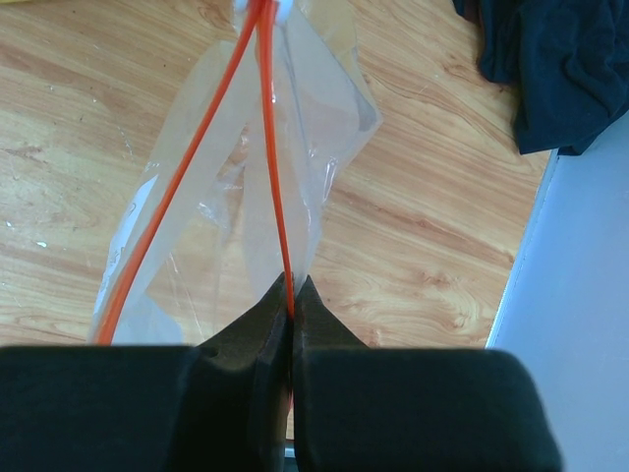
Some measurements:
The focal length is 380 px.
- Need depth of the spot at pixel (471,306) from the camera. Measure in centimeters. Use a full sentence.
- The distance between the lens and the spot at pixel (471,306) is 45.6 centimeters.
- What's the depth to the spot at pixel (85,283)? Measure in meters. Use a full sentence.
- The estimated depth of the spot at pixel (85,283) from the camera is 0.312 meters.
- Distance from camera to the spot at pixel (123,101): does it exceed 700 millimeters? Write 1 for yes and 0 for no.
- 0
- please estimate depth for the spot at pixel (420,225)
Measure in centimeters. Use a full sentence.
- From the viewpoint of this photo, the spot at pixel (420,225) is 41.6 centimeters away.
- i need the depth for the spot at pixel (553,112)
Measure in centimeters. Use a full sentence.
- Measured from the camera, the spot at pixel (553,112) is 39.3 centimeters away.
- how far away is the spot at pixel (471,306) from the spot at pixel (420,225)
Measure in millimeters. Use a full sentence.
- From the spot at pixel (420,225) to the spot at pixel (471,306) it is 127 millimeters.
